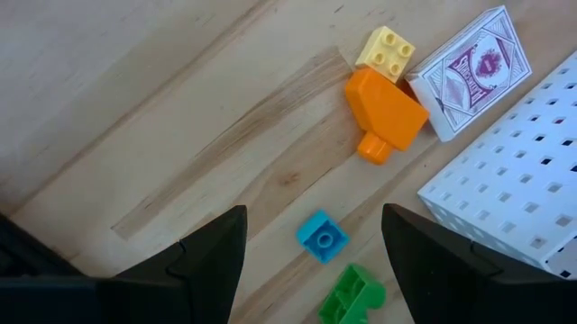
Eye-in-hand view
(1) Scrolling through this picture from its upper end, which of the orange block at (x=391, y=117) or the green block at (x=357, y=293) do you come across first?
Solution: the orange block
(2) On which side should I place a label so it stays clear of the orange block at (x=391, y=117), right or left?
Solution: left
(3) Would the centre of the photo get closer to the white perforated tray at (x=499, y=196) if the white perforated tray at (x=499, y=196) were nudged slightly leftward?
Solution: yes
